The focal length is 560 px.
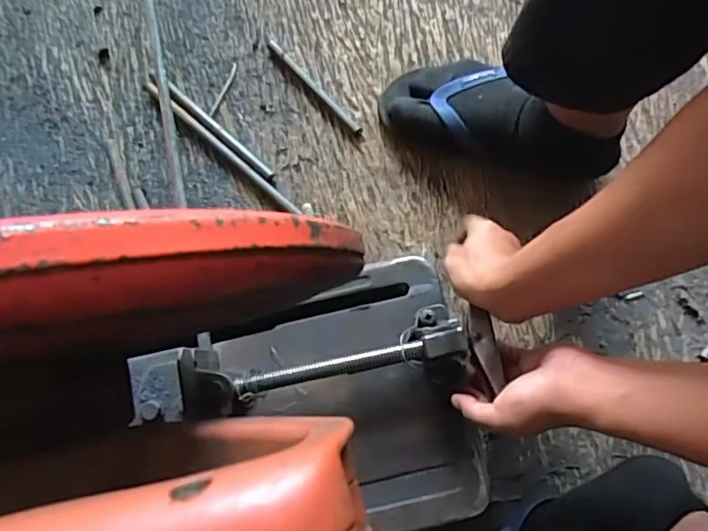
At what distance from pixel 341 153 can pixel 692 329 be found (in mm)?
435

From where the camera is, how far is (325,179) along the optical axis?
639mm

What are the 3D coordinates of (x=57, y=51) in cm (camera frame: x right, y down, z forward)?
(-35.3, -25.5, 67.0)

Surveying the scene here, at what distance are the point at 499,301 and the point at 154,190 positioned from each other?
1.358ft

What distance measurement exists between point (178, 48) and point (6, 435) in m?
0.548

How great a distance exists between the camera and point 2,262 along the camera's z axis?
15.4 centimetres

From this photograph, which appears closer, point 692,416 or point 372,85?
point 692,416

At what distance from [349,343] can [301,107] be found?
0.290 metres

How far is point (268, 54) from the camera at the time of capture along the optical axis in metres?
0.662

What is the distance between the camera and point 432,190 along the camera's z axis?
63.4cm

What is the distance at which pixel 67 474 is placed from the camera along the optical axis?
0.223m

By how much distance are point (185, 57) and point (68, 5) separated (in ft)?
0.530

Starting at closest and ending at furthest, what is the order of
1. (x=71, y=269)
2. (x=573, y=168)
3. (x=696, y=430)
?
(x=71, y=269), (x=696, y=430), (x=573, y=168)

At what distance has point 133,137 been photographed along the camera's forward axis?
65.2 centimetres

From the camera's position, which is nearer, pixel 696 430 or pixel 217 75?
pixel 696 430

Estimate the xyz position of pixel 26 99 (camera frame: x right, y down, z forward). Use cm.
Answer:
(-38.6, -19.6, 66.3)

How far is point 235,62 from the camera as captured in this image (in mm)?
661

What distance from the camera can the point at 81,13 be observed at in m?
0.676

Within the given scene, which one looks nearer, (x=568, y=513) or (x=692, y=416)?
(x=692, y=416)

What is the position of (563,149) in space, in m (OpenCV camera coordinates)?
(0.218, -0.121, 0.575)

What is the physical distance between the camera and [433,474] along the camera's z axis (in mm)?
525

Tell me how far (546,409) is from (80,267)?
0.341 metres

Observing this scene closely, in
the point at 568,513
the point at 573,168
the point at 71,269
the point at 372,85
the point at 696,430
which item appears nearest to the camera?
the point at 71,269
